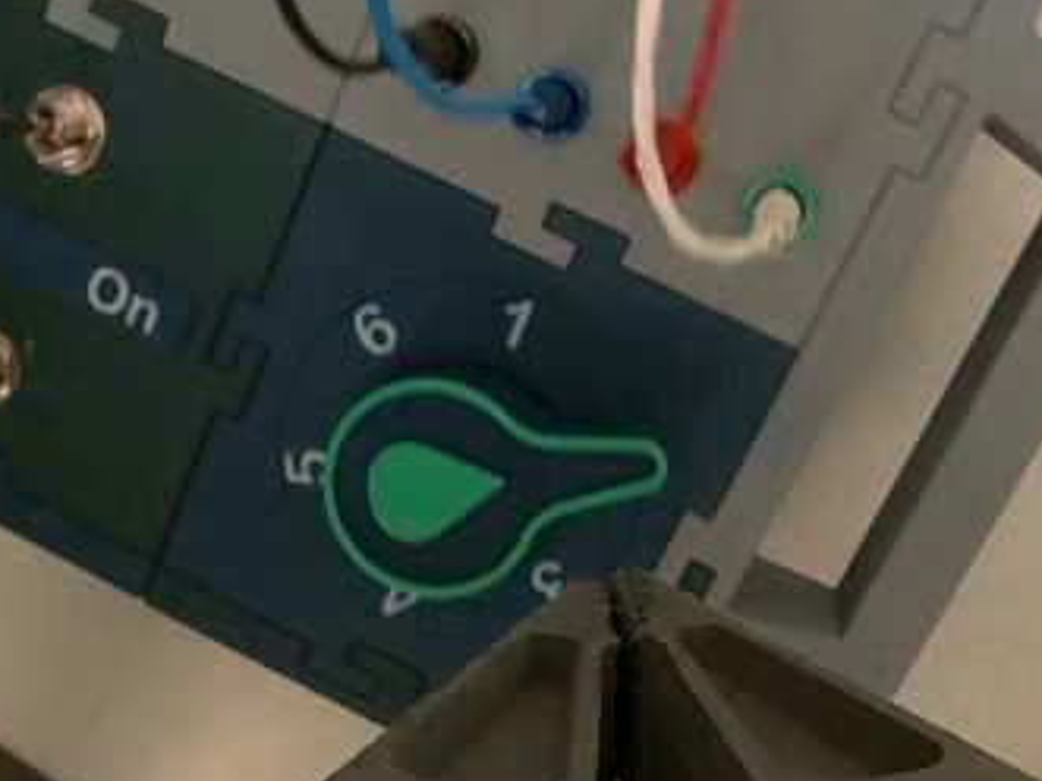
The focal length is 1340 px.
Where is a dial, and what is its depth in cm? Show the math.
Position in the image: (467, 486)
Endpoints: (452, 599), (512, 413)
Span in the image = √((512 − 452)² + (599 − 413)²) = 195 px
True span ≈ 3.9 cm
Depth = focal length × true span / span in the image = 1340 × 3.9 / 195 = 26.8 cm
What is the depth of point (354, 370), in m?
0.269
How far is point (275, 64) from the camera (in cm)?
26.0
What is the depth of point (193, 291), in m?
0.271
